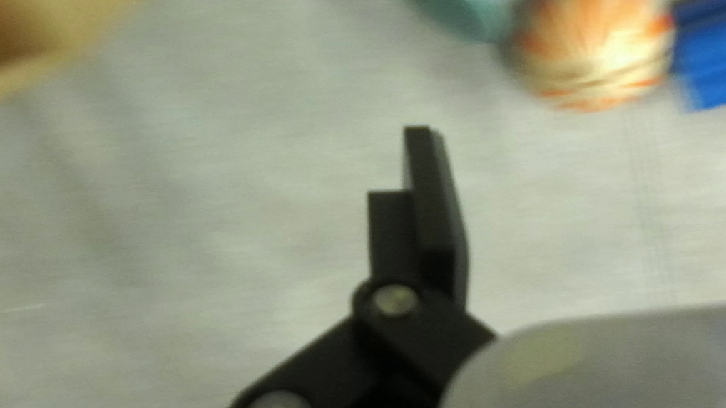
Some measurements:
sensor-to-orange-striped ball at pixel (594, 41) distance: 27.7 centimeters
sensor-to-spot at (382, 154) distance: 37.1 centimeters
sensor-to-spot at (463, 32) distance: 30.8 centimeters
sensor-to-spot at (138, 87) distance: 36.7 centimeters
